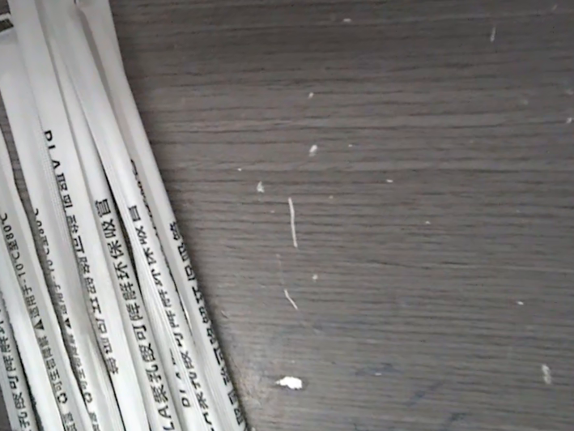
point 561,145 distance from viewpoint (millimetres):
210
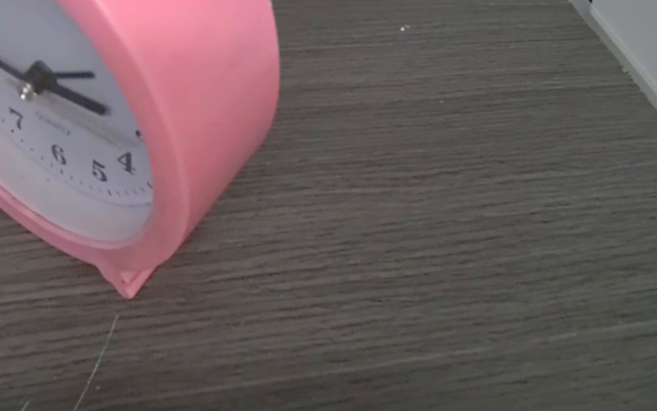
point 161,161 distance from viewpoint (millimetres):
102
